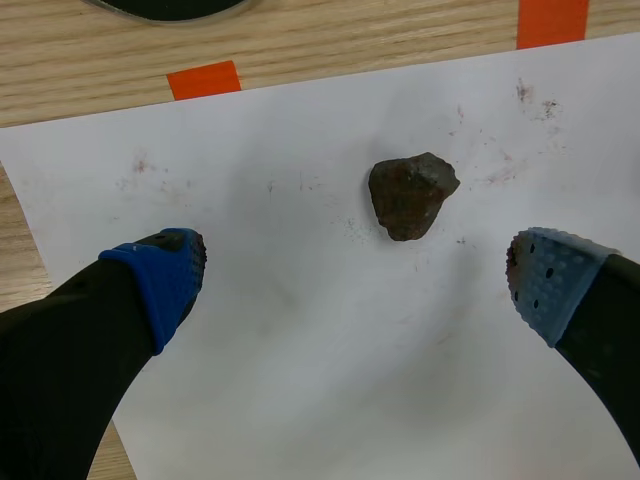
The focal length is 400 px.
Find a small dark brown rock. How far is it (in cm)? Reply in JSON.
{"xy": [412, 195], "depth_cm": 11.2}
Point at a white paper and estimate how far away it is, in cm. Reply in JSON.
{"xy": [300, 351], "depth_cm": 15.3}
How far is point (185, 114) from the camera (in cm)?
11.8
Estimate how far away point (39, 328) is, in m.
0.061
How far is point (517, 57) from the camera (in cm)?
11.6
